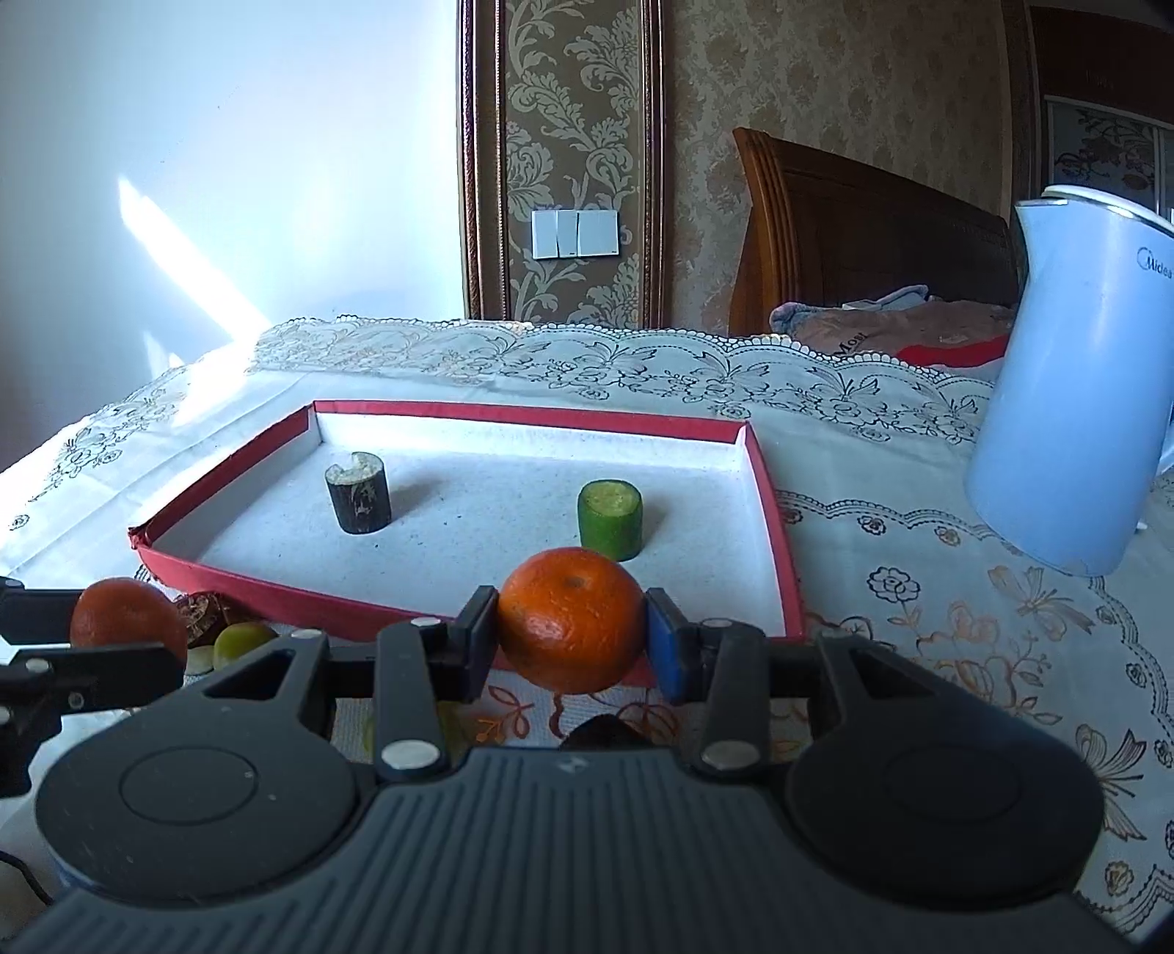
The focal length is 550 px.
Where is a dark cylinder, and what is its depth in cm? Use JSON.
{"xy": [356, 488], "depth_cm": 27.6}
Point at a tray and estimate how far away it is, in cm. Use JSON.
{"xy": [483, 481], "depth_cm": 33.4}
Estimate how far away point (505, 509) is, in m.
0.31
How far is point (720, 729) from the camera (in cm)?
6.2
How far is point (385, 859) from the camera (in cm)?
3.9
